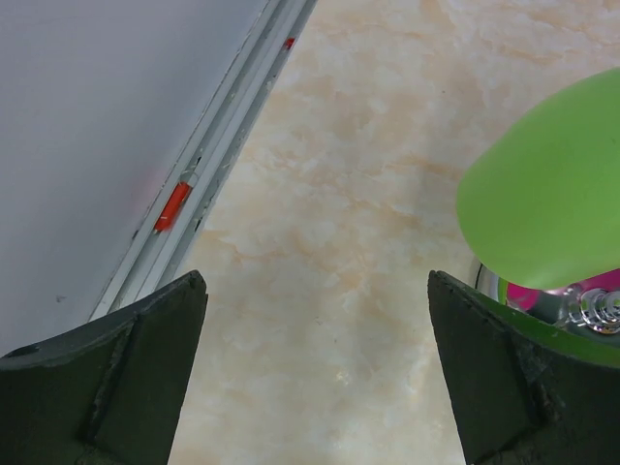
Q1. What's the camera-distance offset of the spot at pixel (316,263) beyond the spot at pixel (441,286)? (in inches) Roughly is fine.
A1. 5 inches.

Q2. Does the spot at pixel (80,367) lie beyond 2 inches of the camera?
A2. Yes.

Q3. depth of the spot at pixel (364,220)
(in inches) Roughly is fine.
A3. 11 inches.

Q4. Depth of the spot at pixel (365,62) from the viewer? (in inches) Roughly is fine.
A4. 13 inches.

